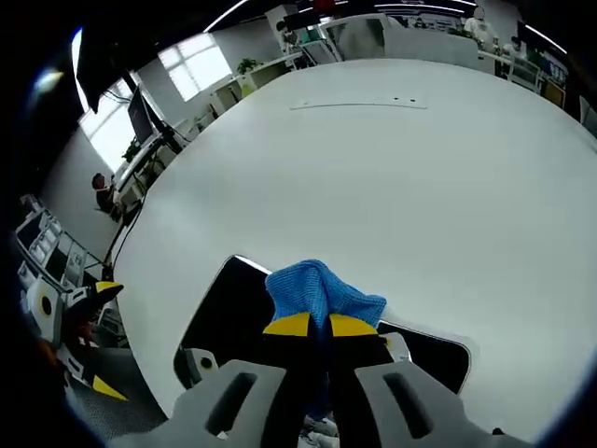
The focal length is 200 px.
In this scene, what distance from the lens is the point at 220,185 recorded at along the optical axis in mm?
297

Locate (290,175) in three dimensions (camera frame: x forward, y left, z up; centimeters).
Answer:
(24.7, 2.5, 6.6)

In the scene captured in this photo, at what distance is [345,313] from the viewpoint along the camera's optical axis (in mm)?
109

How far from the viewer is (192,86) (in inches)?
118.07

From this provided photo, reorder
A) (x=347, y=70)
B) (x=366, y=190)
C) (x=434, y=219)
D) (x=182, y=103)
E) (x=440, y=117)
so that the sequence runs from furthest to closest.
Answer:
(x=182, y=103), (x=347, y=70), (x=440, y=117), (x=366, y=190), (x=434, y=219)

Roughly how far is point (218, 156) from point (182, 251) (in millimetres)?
238

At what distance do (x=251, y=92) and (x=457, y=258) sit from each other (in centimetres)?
395.0

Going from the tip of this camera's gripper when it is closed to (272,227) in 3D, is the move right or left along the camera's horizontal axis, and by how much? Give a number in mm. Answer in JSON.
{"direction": "left", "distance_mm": 50}

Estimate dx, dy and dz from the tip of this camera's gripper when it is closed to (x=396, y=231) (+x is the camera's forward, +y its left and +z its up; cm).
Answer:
(3.0, -6.4, 5.1)

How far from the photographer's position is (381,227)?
6.50 inches

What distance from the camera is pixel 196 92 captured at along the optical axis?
3.152 metres

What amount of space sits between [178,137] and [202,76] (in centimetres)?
428.4

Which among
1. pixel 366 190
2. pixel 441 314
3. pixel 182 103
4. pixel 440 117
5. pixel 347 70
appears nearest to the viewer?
pixel 441 314

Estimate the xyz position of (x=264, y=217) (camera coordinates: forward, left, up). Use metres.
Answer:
(0.218, 0.051, 0.012)

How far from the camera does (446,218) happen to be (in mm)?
148

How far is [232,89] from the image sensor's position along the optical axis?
325.2 centimetres

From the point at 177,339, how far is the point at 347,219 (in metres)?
0.231

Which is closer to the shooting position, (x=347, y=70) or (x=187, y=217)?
(x=187, y=217)

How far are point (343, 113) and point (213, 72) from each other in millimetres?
5008

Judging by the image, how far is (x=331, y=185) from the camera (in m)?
0.214

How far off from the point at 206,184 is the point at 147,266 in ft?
0.618

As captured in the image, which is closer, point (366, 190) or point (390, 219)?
point (390, 219)

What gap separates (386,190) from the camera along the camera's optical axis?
0.186m

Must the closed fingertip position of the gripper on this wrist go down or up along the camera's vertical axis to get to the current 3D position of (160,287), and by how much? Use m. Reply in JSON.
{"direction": "down", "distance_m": 0.032}

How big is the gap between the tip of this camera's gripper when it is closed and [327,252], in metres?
0.053

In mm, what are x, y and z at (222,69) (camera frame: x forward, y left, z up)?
(3194, 2084, 3773)

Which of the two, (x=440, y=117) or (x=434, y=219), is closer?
(x=434, y=219)
